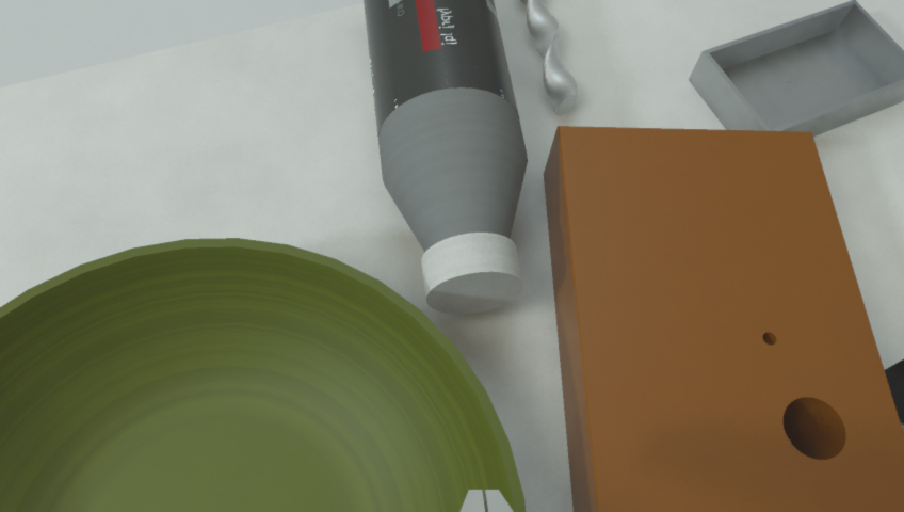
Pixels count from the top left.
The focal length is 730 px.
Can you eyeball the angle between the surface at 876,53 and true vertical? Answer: Approximately 0°.
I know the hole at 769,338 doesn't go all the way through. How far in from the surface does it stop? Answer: Approximately 0.2 inches.
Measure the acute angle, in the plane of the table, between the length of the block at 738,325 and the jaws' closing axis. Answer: Approximately 89°.
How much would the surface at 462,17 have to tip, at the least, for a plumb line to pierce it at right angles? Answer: Approximately 17°.
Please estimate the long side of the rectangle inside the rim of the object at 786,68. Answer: Approximately 2.9 inches.
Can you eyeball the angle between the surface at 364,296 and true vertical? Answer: Approximately 31°.
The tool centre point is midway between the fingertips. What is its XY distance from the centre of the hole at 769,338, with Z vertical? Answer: Approximately 4.1 inches.
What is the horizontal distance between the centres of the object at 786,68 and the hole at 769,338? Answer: Approximately 5.2 inches.
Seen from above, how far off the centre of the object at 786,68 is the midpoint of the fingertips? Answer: Approximately 8.8 inches.
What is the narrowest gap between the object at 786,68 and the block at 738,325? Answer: Approximately 0.3 inches.
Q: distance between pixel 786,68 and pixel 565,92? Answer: Approximately 3.9 inches.
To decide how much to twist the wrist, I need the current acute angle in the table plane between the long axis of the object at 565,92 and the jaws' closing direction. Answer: Approximately 81°.
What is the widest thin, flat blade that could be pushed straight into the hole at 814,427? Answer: Approximately 0.7 inches.
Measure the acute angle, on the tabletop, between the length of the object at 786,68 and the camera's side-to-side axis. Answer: Approximately 25°.
